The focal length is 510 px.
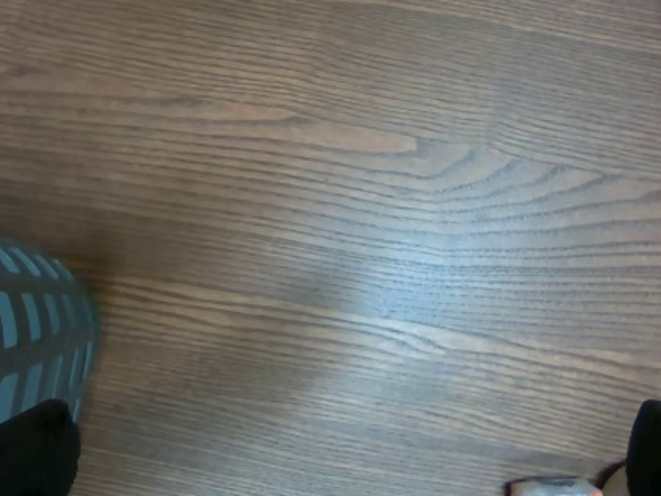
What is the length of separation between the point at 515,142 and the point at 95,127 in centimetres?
28.2

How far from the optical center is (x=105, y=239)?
1.082 feet

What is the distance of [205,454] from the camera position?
32.6cm

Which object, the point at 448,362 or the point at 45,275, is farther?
the point at 448,362

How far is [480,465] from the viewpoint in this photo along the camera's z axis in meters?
0.334

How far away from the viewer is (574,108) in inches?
13.79

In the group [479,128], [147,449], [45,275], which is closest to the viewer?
[45,275]

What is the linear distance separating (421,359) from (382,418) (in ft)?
0.153

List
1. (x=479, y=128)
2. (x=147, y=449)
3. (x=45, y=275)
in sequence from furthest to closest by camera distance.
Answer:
(x=479, y=128) > (x=147, y=449) > (x=45, y=275)

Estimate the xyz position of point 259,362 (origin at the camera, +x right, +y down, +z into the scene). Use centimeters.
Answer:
(-4.6, 7.5, 33.0)

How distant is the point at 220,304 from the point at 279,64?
16.5 centimetres

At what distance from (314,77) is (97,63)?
0.474 ft

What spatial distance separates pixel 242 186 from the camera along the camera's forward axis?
0.336 m

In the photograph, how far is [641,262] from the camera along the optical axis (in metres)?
0.347

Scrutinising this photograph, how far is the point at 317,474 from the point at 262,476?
0.035 m

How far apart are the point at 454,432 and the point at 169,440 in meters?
0.187

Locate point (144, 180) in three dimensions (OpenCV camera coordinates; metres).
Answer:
(-0.123, -0.045, 0.333)

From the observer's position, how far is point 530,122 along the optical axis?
348 millimetres

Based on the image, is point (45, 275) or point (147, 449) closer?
point (45, 275)

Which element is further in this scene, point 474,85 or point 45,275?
point 474,85

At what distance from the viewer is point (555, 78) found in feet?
1.151

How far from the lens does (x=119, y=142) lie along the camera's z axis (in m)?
0.334

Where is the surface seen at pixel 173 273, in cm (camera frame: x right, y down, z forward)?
(-10.3, 1.7, 33.1)
